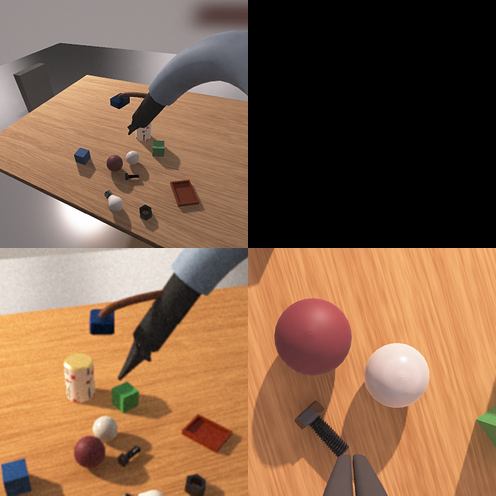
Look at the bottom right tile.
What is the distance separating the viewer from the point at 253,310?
300mm

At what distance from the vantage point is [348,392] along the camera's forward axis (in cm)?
31.0

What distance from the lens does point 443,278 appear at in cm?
32.0

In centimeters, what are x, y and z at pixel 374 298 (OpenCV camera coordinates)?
(0.2, -7.1, 31.3)

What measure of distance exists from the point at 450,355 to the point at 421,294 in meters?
0.07

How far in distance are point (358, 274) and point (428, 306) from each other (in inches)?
2.93

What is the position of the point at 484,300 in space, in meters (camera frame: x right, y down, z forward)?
(0.109, -0.070, 0.324)

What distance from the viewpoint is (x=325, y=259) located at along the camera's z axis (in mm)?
308

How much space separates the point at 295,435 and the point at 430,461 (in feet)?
0.44

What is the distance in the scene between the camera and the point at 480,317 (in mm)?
323

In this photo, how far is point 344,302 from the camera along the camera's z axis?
1.016 feet

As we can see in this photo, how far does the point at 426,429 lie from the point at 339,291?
0.16 metres

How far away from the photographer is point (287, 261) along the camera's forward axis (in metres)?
0.30

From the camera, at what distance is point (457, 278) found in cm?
32.1

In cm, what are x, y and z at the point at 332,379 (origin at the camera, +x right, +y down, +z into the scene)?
(-3.9, 0.7, 30.8)

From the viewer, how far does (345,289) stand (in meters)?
0.31
